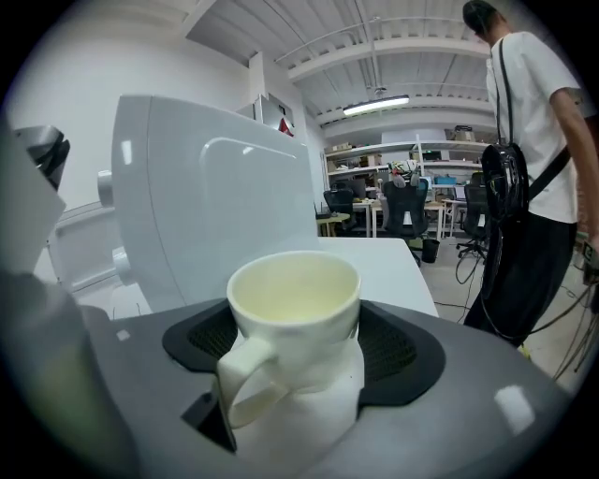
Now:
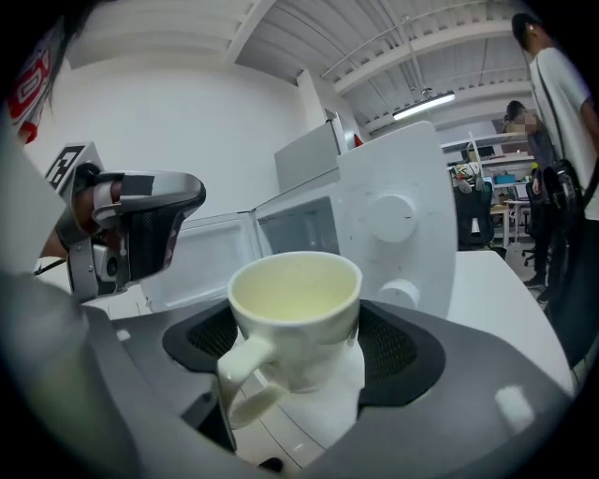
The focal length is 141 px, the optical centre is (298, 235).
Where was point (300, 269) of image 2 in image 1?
moved
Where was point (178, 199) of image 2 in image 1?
moved
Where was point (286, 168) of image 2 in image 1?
hidden
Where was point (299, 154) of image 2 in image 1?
hidden
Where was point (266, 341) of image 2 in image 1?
on the gripper
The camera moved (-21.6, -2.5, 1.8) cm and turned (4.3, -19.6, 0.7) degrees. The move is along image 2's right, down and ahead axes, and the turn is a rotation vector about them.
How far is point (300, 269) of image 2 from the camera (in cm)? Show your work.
In image 1: it moved, so can't triangulate
Depth by eye: about 9.9 cm
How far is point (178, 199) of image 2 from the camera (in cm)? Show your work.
In image 1: it moved, so can't triangulate
Depth by eye: about 10.7 cm
